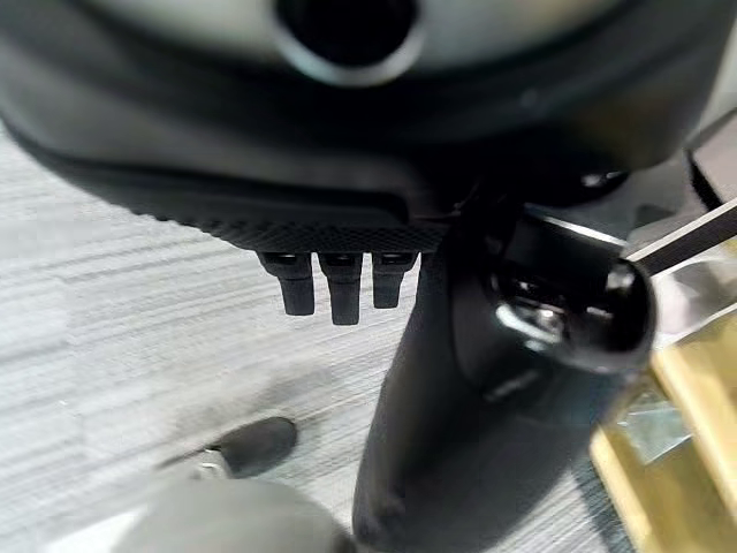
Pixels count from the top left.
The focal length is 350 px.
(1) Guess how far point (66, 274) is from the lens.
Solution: Point (66, 274) sits about 514mm away.
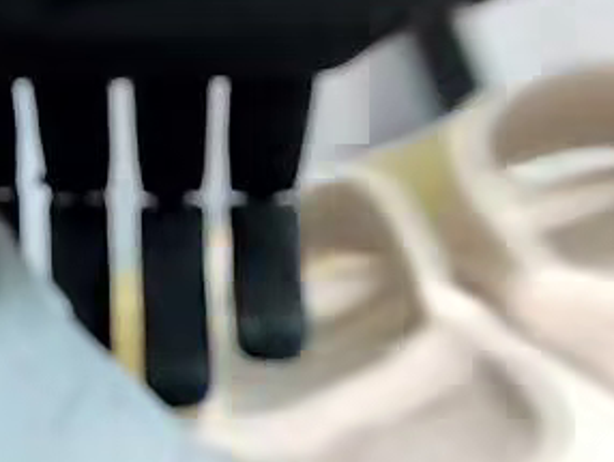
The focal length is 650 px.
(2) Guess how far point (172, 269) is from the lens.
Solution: Point (172, 269) sits about 119mm away.
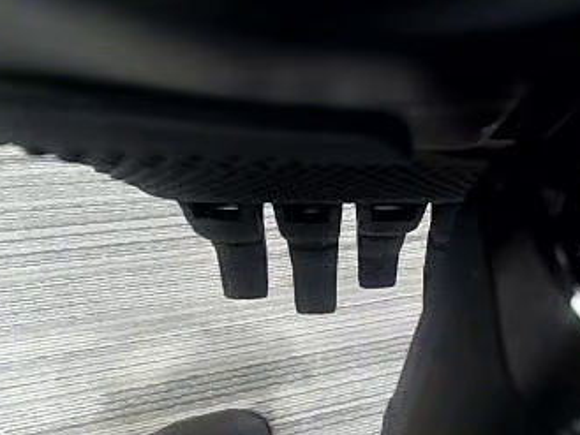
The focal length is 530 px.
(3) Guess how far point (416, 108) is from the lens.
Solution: Point (416, 108) sits about 60mm away.
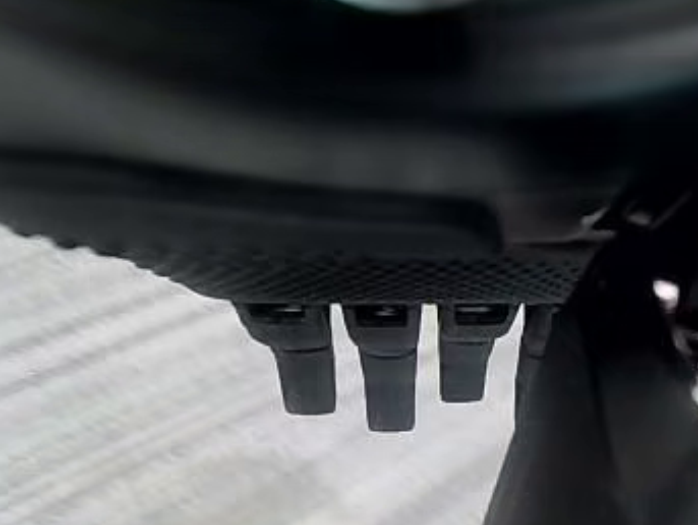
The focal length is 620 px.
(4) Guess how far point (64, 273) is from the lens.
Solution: Point (64, 273) sits about 575mm away.
